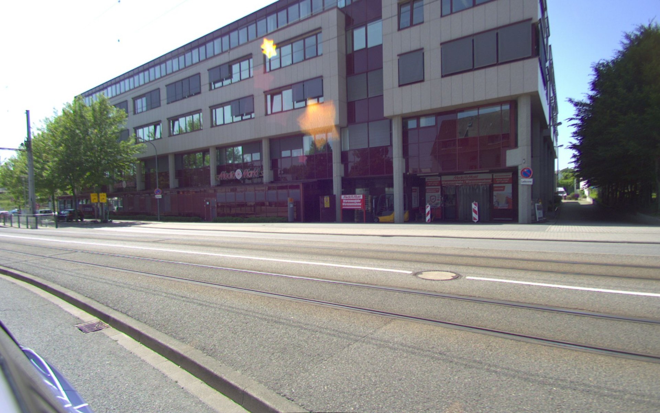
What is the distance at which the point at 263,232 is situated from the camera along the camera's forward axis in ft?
59.0

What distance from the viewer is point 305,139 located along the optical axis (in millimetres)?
28863

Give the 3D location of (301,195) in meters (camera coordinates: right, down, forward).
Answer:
(-1.78, -0.72, 26.58)

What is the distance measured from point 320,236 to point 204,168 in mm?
25249

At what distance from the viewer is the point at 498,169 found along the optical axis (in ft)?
66.5

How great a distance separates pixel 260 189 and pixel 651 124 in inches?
960

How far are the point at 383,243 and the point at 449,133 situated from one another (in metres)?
13.4

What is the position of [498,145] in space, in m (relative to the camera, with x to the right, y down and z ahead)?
(10.24, -3.45, 20.27)

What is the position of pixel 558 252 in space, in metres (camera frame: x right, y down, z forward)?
(5.52, 1.08, 8.09)

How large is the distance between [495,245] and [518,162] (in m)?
11.5

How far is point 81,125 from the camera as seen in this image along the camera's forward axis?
3307 cm

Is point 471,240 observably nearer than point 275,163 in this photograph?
Yes

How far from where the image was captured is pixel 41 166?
3582cm

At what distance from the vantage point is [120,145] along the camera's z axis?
121 ft

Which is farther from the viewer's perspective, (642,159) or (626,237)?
(642,159)

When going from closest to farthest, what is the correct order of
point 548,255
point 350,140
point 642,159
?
1. point 548,255
2. point 642,159
3. point 350,140

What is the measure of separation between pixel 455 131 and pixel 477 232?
410 inches

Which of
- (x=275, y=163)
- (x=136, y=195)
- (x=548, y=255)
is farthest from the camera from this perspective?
(x=136, y=195)

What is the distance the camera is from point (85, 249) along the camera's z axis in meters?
12.0

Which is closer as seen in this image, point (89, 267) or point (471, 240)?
point (89, 267)

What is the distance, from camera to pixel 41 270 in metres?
7.93

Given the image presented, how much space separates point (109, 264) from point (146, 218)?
32.9 m

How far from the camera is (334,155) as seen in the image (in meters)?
25.9
